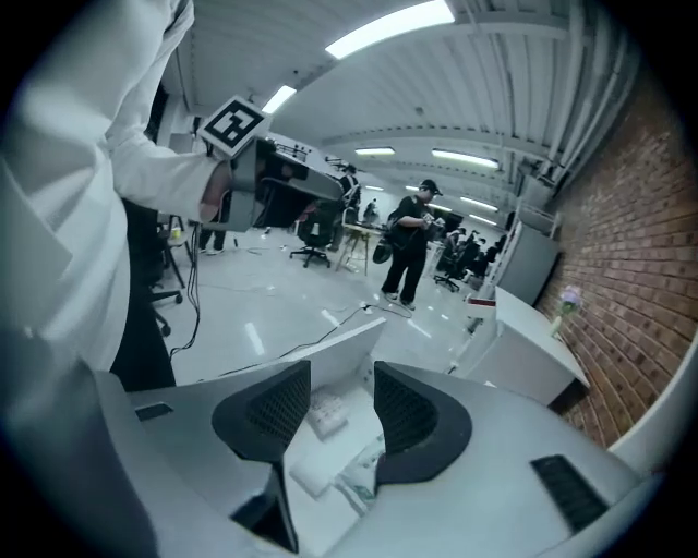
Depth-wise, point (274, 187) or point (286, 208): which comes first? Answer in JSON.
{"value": "point (274, 187)"}
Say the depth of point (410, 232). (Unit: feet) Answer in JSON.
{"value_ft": 5.6}
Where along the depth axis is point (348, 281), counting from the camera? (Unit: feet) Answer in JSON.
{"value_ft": 7.2}
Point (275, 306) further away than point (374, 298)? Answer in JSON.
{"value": false}
